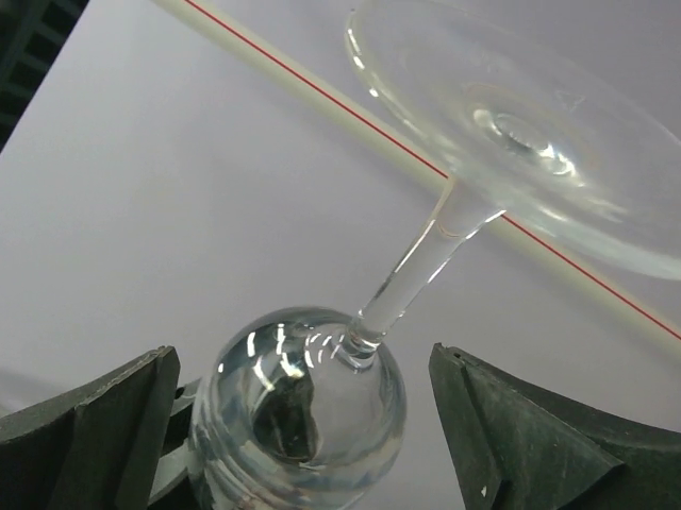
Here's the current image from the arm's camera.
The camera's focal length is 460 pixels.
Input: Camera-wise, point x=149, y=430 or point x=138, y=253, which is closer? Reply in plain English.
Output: Comparing point x=149, y=430 with point x=138, y=253, the nearer to the camera is point x=149, y=430.
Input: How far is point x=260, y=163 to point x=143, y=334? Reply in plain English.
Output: The vector from point x=260, y=163 to point x=143, y=334 has a length of 0.267 metres.
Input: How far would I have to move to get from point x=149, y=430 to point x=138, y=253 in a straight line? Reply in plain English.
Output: The 3D distance between point x=149, y=430 and point x=138, y=253 comes to 0.498 metres.
